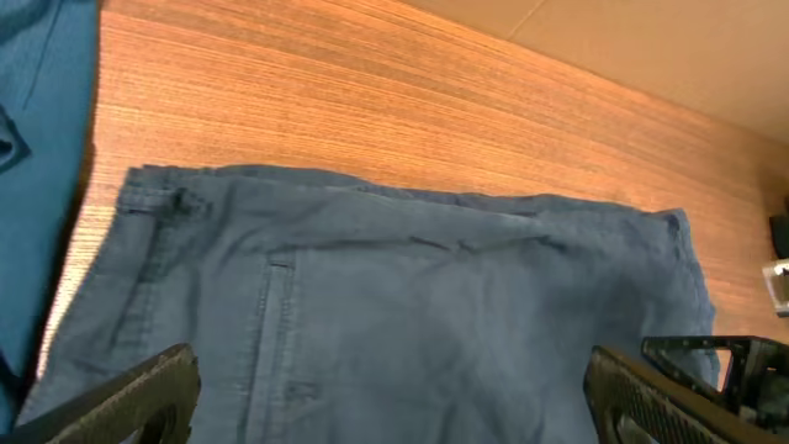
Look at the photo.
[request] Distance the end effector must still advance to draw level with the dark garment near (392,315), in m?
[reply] 0.149 m
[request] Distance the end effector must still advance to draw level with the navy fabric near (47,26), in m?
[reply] 0.200 m
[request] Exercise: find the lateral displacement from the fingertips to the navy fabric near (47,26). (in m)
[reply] left: 0.214 m
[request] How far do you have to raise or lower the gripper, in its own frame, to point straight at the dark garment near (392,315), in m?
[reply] down: 0.106 m
